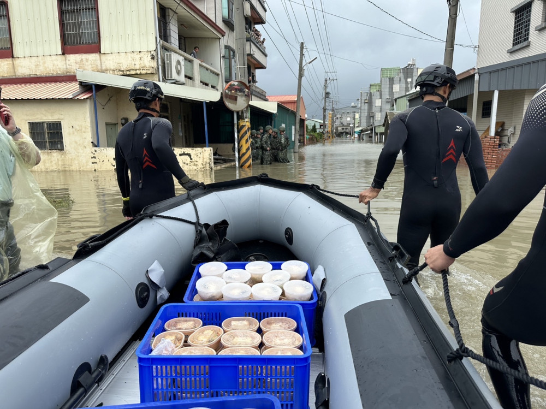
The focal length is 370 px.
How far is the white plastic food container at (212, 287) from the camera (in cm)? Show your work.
Edge pixels: (195, 283), (226, 283)
Real span ≈ 18.5 cm
Span in pixels = 226 − 195 = 31 px
Depth = focal length × real span ÷ span in pixels = 370 × 18.5 ÷ 31 = 220.8 cm
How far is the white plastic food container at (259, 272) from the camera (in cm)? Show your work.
Edge pixels: (245, 268), (272, 268)
Real span ≈ 18.9 cm
Span in pixels = 272 − 245 = 27 px
Depth = focal length × real span ÷ span in pixels = 370 × 18.9 ÷ 27 = 259.0 cm
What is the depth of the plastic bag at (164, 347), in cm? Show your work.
Edge pixels: (152, 349), (175, 349)
Real span ≈ 10.4 cm
Span in pixels = 175 − 152 = 23 px
Depth = focal length × real span ÷ span in pixels = 370 × 10.4 ÷ 23 = 167.3 cm
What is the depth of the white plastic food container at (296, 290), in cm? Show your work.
Edge pixels: (283, 289), (313, 289)
Real span ≈ 18.4 cm
Span in pixels = 313 − 283 = 30 px
Depth = focal length × real span ÷ span in pixels = 370 × 18.4 ÷ 30 = 226.9 cm
